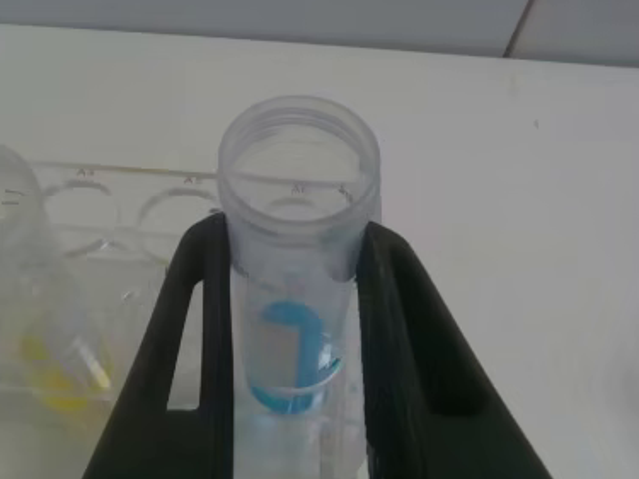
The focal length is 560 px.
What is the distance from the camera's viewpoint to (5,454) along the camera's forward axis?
0.188 m

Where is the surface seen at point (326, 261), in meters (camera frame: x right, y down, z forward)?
(0.001, 0.005, 0.120)

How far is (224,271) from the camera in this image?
0.111 metres

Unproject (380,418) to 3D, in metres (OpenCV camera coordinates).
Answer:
(0.010, 0.031, 0.096)

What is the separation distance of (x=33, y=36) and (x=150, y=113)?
108mm

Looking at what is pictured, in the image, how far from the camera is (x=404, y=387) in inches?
3.37

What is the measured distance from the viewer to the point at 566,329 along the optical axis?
0.252m

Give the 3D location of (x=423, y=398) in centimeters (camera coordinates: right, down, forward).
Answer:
(1.5, 2.4, 8.4)

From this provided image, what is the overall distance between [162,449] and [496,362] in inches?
7.56

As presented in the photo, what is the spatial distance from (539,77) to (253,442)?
0.278 m

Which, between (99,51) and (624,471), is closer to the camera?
(624,471)

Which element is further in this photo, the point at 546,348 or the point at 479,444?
the point at 546,348

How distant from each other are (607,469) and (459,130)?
18.2cm

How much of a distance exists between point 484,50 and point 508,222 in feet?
0.434

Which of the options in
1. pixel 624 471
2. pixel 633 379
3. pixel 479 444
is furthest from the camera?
pixel 633 379

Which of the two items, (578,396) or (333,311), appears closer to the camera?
(333,311)

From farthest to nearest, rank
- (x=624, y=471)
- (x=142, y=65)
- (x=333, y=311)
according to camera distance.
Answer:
(x=142, y=65) → (x=624, y=471) → (x=333, y=311)

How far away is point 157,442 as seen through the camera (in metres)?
0.073

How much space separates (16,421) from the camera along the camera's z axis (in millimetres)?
195

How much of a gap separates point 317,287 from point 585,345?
171mm

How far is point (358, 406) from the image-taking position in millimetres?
215

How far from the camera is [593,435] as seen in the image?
22.5 centimetres

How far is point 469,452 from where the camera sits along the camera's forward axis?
0.248 feet
